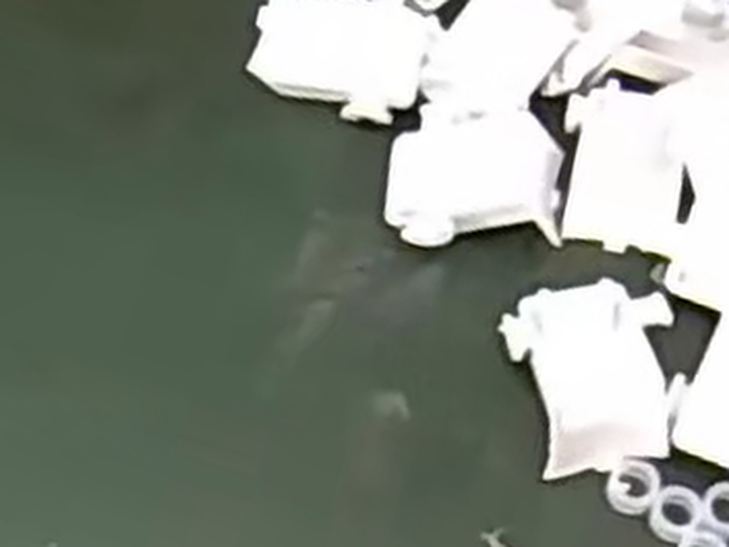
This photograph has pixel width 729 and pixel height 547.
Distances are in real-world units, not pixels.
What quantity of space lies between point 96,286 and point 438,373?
0.222ft

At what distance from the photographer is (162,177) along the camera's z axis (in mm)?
313

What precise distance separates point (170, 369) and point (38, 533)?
0.123 ft

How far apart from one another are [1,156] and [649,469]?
0.143 meters

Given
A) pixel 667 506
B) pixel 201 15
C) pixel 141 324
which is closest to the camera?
pixel 667 506

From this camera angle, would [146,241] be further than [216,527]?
Yes

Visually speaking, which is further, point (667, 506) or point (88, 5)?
point (88, 5)

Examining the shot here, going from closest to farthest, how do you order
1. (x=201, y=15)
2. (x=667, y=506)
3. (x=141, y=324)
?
(x=667, y=506) → (x=141, y=324) → (x=201, y=15)

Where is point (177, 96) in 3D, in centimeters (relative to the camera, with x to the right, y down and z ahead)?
(-3.8, -3.6, 32.1)

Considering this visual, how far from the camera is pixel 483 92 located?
0.307m

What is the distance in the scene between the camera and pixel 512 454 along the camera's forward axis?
0.278 m

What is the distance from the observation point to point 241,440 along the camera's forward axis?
0.283 metres

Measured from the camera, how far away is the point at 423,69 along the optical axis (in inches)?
12.28

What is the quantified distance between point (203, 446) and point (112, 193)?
0.059 meters

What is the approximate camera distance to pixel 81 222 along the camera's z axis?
1.011 feet

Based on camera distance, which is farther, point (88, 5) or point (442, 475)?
point (88, 5)

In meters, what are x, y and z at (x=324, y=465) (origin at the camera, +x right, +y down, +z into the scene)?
(-0.007, 0.034, 0.280)

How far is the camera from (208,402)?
0.945 ft

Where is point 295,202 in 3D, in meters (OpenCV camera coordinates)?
(-0.013, -0.014, 0.306)

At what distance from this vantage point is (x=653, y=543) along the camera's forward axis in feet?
0.881

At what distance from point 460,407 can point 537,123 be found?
5.8 centimetres

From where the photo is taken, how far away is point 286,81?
1.032ft

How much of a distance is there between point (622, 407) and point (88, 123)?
12.5cm
